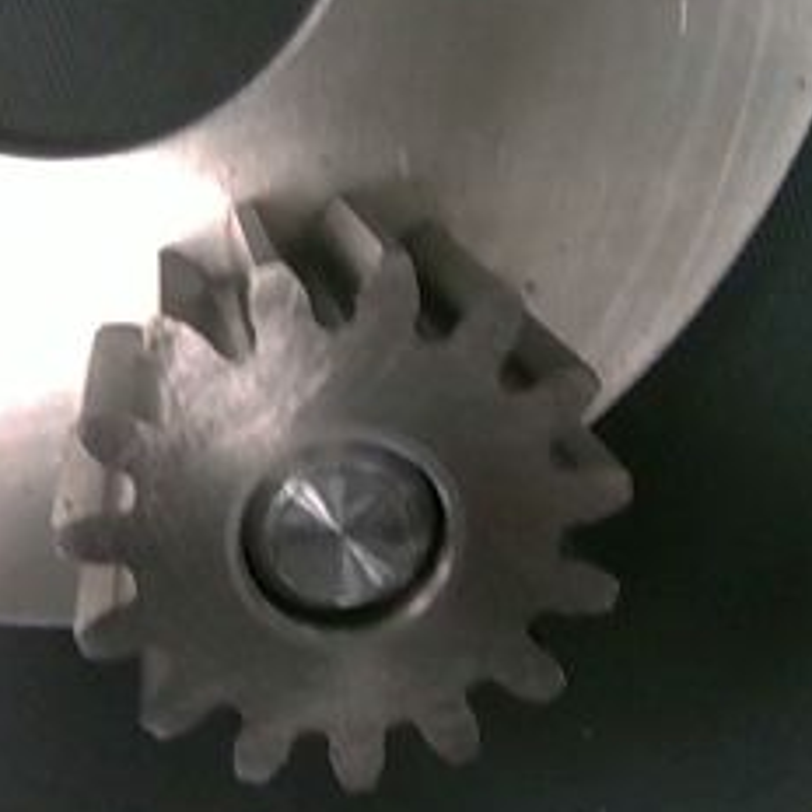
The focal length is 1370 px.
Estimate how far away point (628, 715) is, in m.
0.139
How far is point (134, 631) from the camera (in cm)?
9.7
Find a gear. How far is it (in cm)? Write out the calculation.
Pixel: (334, 470)
Edges: (79, 439), (586, 562)
Span in pixels = √((586 − 79)² + (562 − 439)²) = 522 px
True span ≈ 3.7 cm
Depth = focal length × true span / span in pixels = 1370 × 3.7 / 522 = 9.7 cm
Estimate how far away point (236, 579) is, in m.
0.097
